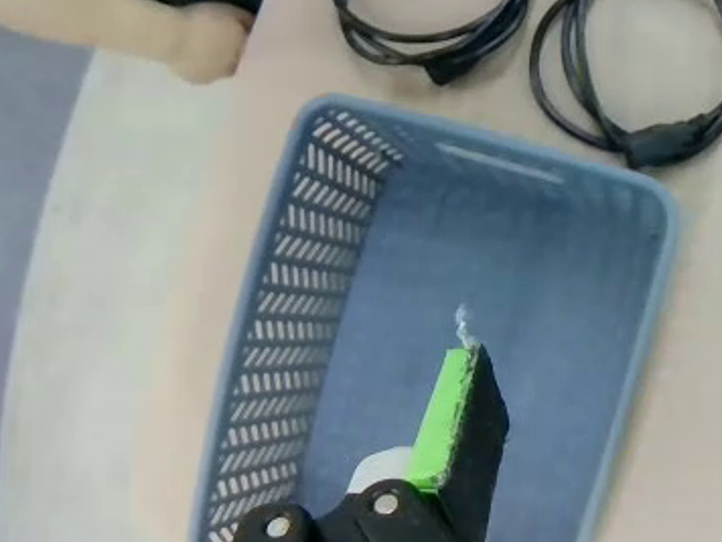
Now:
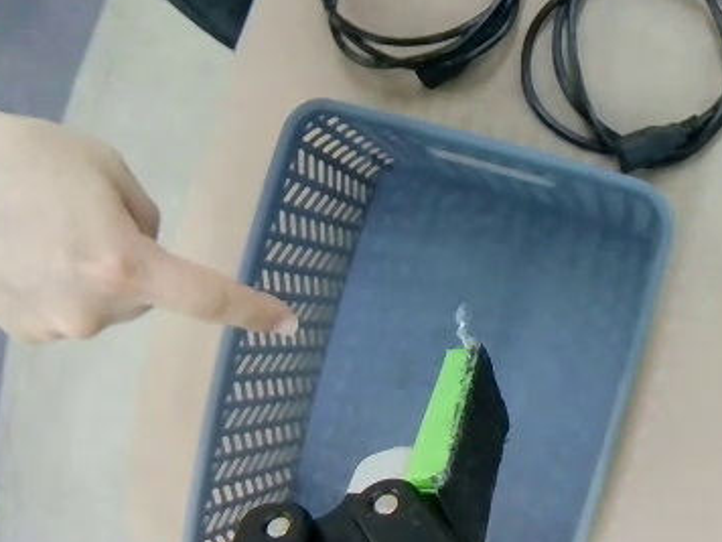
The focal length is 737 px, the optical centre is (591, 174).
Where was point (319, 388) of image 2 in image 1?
[325, 383]
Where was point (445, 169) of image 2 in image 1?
[453, 165]
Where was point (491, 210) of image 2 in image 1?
[499, 206]
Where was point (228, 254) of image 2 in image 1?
[237, 247]
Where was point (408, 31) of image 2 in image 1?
[418, 28]
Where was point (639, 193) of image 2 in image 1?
[647, 190]
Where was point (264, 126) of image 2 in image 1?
[274, 122]
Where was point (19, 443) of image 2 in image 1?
[24, 438]
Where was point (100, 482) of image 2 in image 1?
[105, 477]
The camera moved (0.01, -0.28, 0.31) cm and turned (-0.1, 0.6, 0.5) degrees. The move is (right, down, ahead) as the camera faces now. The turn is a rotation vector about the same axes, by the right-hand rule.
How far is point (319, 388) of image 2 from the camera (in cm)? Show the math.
Match in image 1: (325, 383)
Lens distortion: too large to triangulate
Depth by eye ≈ 48.8 cm
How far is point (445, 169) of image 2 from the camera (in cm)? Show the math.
Match in image 1: (453, 165)
Lens distortion: small
Corrected for the turn = (453, 165) rotated by (0.1, -0.6, -0.5) degrees = (445, 165)
Disparity in y = 165 - 169 = -4 px, too small to triangulate
Depth by eye ≈ 47.4 cm
